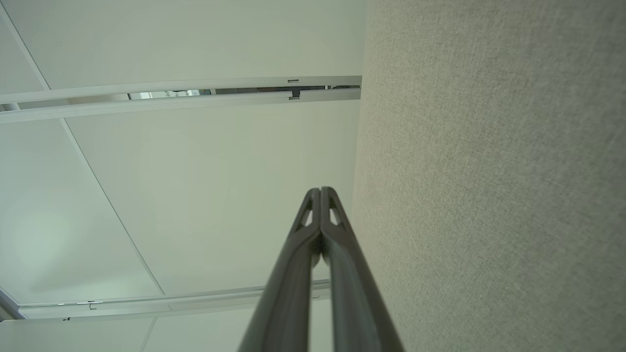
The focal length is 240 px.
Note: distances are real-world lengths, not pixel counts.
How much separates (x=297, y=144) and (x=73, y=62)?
73.6 cm

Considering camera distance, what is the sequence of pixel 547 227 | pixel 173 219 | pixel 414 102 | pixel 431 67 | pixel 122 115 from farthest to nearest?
pixel 173 219 → pixel 122 115 → pixel 414 102 → pixel 431 67 → pixel 547 227

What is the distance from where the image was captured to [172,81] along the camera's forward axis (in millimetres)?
745

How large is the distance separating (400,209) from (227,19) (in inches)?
27.88

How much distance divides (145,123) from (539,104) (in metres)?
0.971

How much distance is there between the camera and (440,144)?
0.201 m

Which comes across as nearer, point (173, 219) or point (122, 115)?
point (122, 115)

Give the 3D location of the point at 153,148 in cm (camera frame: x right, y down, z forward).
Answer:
(-56.2, -9.2, 84.8)

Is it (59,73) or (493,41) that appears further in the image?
(59,73)

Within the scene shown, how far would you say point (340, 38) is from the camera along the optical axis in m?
0.720

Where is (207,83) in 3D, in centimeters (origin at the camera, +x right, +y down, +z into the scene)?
(-32.8, -29.0, 75.8)

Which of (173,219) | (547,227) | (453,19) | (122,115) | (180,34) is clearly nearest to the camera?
(547,227)

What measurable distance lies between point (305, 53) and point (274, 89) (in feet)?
0.488

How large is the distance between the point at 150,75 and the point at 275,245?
32.46 inches

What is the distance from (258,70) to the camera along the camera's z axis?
0.754 meters

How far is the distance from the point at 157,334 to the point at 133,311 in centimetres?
22.5

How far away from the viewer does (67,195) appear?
2.923 feet

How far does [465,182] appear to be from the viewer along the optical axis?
0.584 ft

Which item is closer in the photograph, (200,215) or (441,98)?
(441,98)

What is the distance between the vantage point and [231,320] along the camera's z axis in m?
1.143

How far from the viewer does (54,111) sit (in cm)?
74.4

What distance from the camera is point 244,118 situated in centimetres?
82.6

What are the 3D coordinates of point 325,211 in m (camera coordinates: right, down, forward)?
(0.005, 0.014, 0.089)
